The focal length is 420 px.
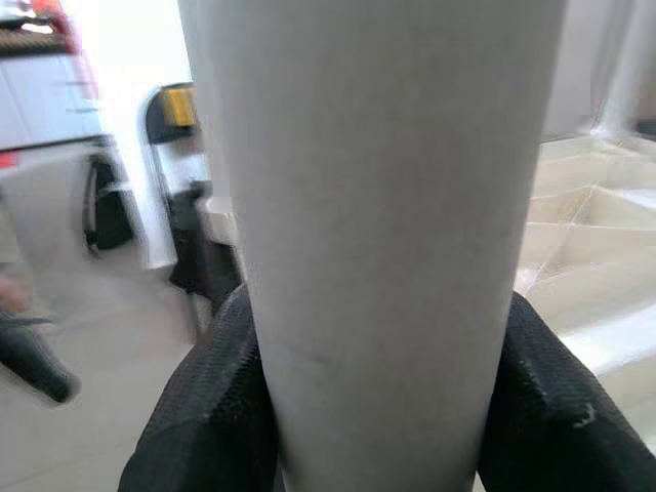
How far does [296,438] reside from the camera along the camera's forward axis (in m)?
0.062

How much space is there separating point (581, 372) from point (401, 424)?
2.7 cm

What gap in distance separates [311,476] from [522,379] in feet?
0.114

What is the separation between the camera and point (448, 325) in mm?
52

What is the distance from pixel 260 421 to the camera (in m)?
0.061

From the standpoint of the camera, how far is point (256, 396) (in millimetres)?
61

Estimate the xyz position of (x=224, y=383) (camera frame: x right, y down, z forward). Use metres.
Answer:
(-0.015, 0.020, 0.058)

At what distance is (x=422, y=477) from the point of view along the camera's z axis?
60mm

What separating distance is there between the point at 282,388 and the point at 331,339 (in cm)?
1.3

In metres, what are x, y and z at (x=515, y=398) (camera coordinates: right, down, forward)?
(0.026, 0.022, 0.059)

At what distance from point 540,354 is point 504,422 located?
11 millimetres

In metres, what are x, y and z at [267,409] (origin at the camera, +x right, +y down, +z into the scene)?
(-0.010, 0.025, 0.063)

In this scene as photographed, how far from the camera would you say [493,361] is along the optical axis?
5.8cm

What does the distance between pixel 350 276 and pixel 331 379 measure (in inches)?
0.56

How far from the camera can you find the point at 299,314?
52 mm

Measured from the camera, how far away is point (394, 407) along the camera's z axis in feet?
0.178

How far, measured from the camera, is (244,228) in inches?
2.18
